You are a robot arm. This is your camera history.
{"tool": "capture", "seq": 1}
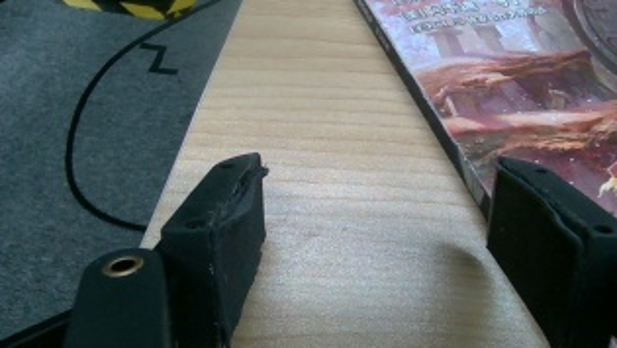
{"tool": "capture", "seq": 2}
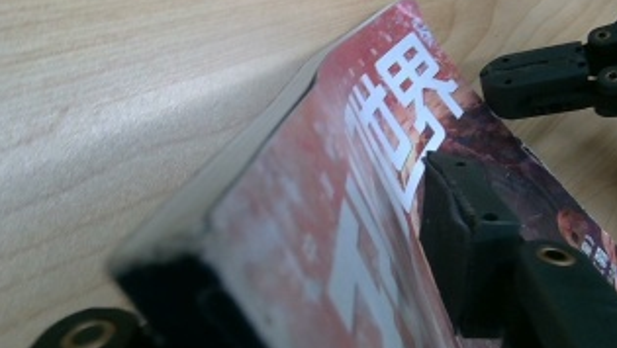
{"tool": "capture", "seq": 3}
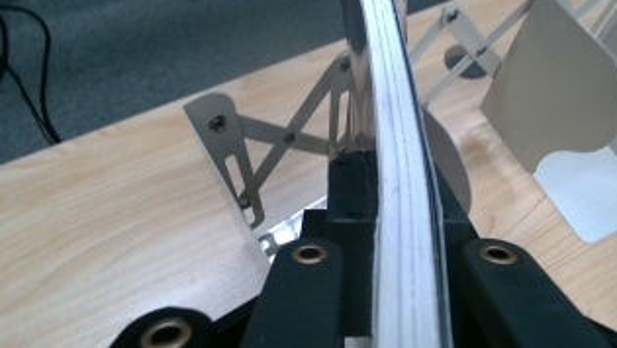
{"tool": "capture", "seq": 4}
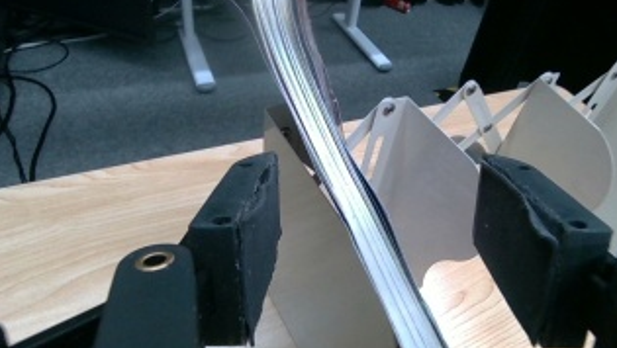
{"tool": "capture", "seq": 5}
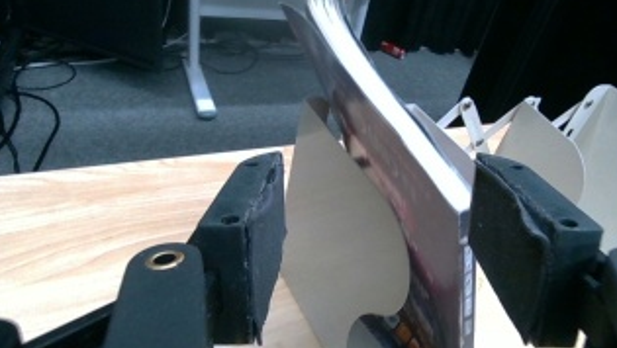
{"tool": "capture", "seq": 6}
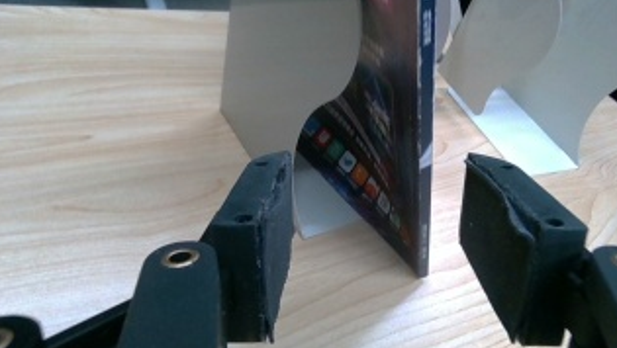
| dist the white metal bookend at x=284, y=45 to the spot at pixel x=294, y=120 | 4.1cm |
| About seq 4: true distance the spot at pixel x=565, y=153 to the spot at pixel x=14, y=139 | 144.6cm |
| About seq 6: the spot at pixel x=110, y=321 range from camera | 6.6cm |
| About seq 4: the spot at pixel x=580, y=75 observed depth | 125.7cm |
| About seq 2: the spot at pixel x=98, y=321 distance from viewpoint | 6.4cm |
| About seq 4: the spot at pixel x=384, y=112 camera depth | 28.4cm |
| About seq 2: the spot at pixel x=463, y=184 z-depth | 8.8cm |
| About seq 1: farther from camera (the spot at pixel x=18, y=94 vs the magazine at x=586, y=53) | The spot at pixel x=18, y=94 |
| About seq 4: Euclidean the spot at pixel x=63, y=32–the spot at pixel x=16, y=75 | 30.6cm |
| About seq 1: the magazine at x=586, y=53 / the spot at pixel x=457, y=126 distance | 6.9cm |
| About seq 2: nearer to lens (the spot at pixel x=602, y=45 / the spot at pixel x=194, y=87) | The spot at pixel x=194, y=87 |
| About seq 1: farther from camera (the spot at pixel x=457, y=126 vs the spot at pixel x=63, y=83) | The spot at pixel x=63, y=83 |
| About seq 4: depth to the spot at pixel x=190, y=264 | 6.8cm |
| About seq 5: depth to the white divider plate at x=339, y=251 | 27.2cm |
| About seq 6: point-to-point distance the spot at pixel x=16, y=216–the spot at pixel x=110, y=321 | 22.3cm |
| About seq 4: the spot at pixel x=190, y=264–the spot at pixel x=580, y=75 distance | 150.8cm |
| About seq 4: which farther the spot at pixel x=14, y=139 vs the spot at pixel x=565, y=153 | The spot at pixel x=14, y=139 |
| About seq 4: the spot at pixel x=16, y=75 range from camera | 151.0cm |
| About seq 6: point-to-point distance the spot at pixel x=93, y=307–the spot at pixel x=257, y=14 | 18.2cm |
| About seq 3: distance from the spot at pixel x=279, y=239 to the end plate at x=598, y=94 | 24.1cm |
